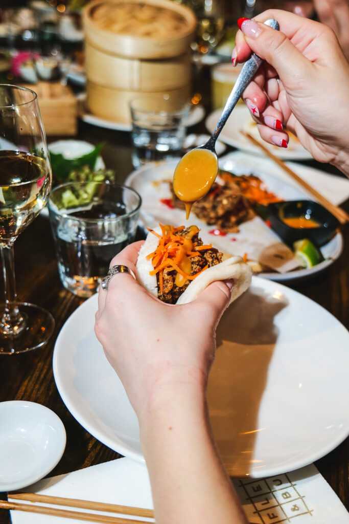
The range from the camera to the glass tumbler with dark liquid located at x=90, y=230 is seventy centimetres.
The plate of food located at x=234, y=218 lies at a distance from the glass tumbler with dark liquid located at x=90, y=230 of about twenty-three centimetres.
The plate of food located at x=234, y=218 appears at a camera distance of eighty-seven centimetres.
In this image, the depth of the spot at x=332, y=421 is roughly fifty-six centimetres.
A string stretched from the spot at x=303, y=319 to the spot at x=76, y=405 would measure twenty-three centimetres.
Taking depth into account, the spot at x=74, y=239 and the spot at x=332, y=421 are thirty centimetres apart.
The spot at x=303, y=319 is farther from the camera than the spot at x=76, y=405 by eleven centimetres.
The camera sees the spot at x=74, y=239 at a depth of sixty-nine centimetres.
